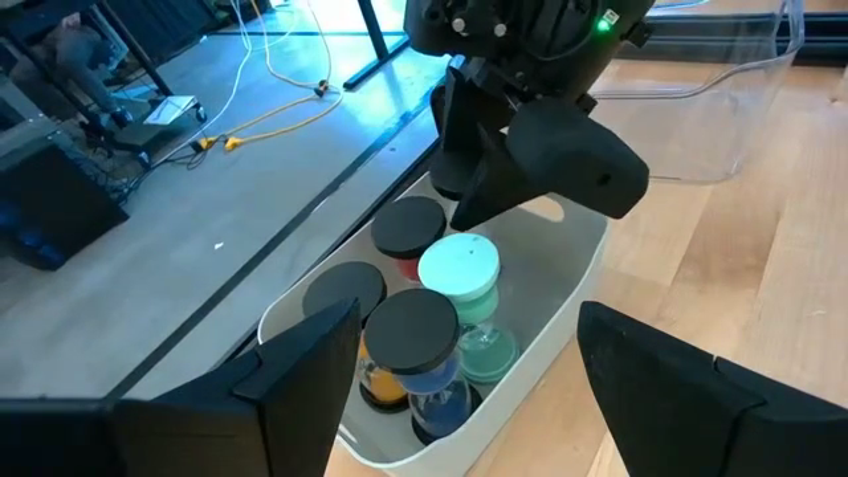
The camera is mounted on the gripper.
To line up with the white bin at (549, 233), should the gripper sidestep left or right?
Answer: right
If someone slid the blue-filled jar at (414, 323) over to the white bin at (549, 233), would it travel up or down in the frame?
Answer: up
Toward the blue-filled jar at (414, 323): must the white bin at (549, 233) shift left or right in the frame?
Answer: left
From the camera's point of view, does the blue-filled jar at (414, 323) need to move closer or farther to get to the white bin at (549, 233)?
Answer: farther
